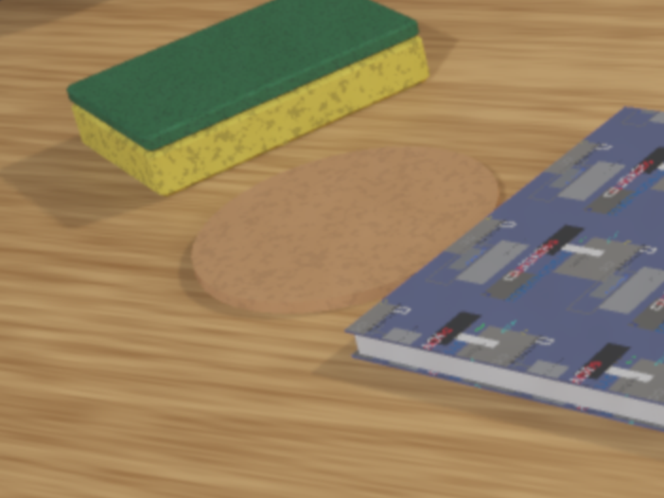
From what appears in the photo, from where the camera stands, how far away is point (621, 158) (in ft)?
2.300

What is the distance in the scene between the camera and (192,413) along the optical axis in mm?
645

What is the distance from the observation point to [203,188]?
776 mm

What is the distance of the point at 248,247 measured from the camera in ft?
2.361

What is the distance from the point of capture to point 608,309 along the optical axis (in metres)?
0.621

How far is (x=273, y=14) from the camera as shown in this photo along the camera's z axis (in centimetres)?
83.8

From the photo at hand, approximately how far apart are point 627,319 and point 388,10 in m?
0.235

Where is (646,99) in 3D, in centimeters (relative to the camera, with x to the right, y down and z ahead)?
(10.6, -5.1, 75.7)

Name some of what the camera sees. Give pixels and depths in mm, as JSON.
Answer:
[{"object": "sponge", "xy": [246, 86], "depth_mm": 783}]

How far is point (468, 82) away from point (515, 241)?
0.478 ft

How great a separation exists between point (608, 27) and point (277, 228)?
0.166 metres

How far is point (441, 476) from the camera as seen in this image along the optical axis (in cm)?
58.6

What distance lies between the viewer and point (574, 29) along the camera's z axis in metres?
0.823

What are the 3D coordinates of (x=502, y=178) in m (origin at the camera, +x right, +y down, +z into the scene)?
(0.055, -0.023, 0.729)
